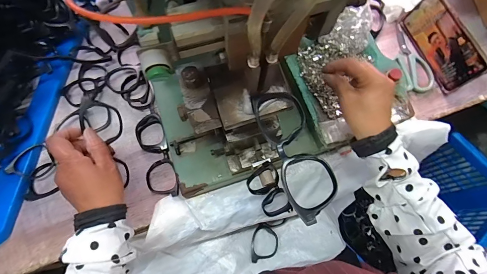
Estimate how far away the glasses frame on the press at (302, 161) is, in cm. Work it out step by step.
Opposite edges: (262, 93), (316, 223)
True size across the line of sight ≈ 13.6 cm
Size in the image = √((316 − 262)² + (223 − 93)²) = 141 px
Focal length ≈ 290 px
Distance = focal length × true size / size in the image = 290 × 13.6 / 141 = 28.0 cm
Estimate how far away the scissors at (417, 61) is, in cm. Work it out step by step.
Opposite edges: (398, 22), (425, 92)
True size across the line of sight ≈ 13.7 cm
Size in the image = √((425 − 398)² + (92 − 22)²) = 75 px
Distance = focal length × true size / size in the image = 290 × 13.7 / 75 = 53.0 cm
